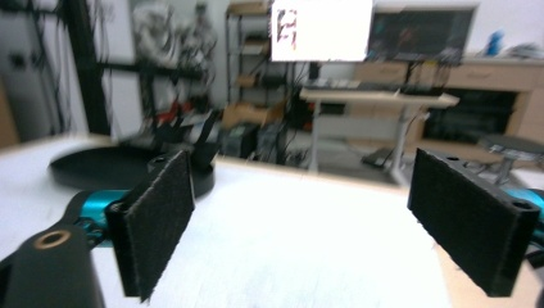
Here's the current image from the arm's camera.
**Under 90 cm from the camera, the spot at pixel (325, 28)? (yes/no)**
No

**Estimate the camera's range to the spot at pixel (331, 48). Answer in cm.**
~172.4 cm

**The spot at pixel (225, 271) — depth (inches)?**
~11.4 in

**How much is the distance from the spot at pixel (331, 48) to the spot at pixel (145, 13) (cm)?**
~203.8 cm

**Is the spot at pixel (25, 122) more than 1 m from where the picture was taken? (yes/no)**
Yes

